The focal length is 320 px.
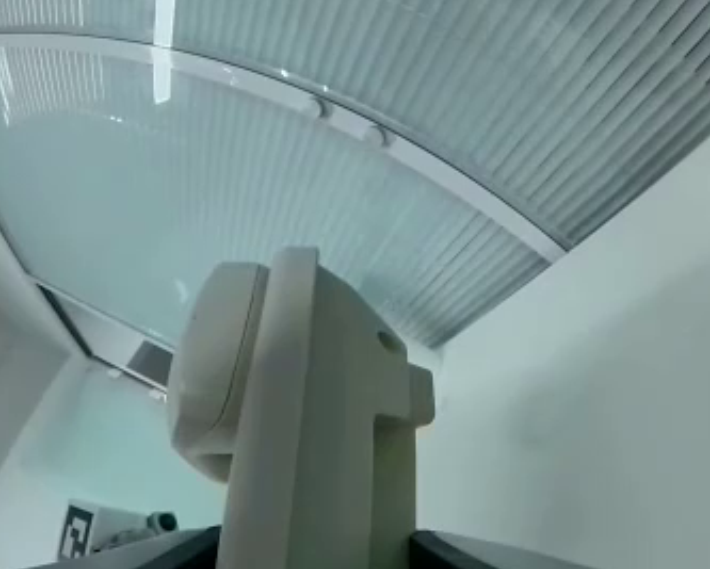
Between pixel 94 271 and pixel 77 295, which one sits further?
pixel 77 295

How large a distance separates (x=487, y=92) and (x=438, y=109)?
70 mm

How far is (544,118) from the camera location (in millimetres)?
411

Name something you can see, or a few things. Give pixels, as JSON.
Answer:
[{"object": "telephone", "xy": [305, 531]}]

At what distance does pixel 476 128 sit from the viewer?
1.479 ft

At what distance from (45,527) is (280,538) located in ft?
7.384

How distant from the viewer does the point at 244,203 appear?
0.635 metres

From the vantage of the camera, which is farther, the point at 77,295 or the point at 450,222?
the point at 77,295

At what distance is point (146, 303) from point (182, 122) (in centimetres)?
70.4

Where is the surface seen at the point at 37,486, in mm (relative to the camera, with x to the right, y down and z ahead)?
(-1805, 1037, 1058)

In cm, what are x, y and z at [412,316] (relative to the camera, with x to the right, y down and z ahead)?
(13.1, 7.0, 73.1)

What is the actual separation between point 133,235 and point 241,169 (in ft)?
1.399

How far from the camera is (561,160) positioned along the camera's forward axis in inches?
17.24

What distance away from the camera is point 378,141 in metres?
0.454

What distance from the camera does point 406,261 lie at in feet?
2.096

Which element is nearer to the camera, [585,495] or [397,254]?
[585,495]

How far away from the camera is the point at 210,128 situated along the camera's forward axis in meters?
0.538

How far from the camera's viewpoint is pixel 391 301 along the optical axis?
0.719 metres
